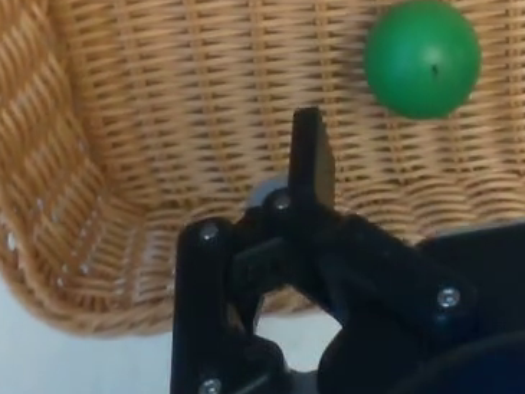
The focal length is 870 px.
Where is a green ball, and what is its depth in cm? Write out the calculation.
Location: (420, 45)
Edges: (364, 58), (479, 58)
Span in the image = 479 - 364 = 115 px
Actual span ≈ 4.3 cm
Distance = focal length × actual span / span in the image = 870 × 4.3 / 115 = 32.5 cm
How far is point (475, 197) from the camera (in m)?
0.368
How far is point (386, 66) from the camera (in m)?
0.324
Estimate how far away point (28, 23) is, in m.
0.328
